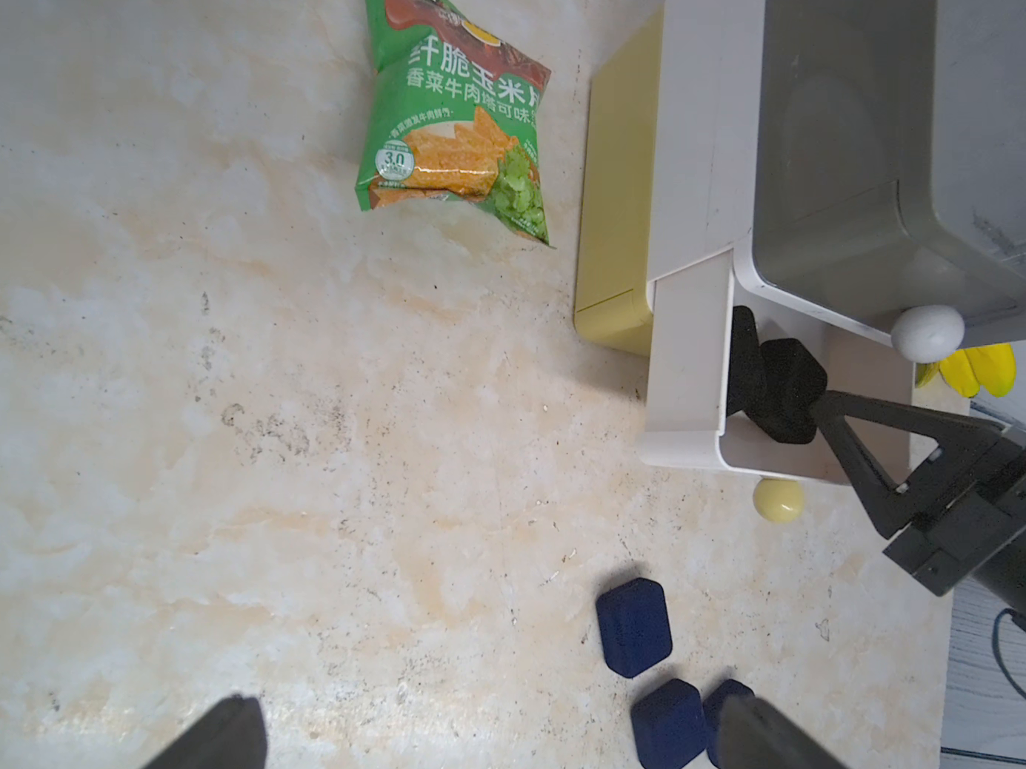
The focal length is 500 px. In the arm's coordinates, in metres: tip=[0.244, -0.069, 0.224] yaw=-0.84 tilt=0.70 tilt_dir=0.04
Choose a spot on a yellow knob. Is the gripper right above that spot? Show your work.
Yellow knob: pixel (778, 498)
Going straight down, the gripper lands at: (299, 541)
Offset right in the image: about 0.267 m
Offset up in the image: about 0.020 m
Image right, in the arm's axes = (cos(yaw), sin(yaw)) = (cos(-0.84), sin(-0.84)) = (0.667, -0.745)
Image up, in the arm's axes = (-sin(yaw), cos(yaw)) = (0.745, 0.667)
Move = offset right * image right + offset up * image up = 0.267 * (0.667, -0.745) + 0.020 * (0.745, 0.667) = (0.193, -0.186) m
New position = tip + move = (0.244, -0.069) + (0.193, -0.186) = (0.437, -0.255) m
Length of the move = sqrt(0.193^2 + (-0.186)^2) = 0.268 m
Lined up (within 0.02 m)? 0.268 >= 0.02, so no
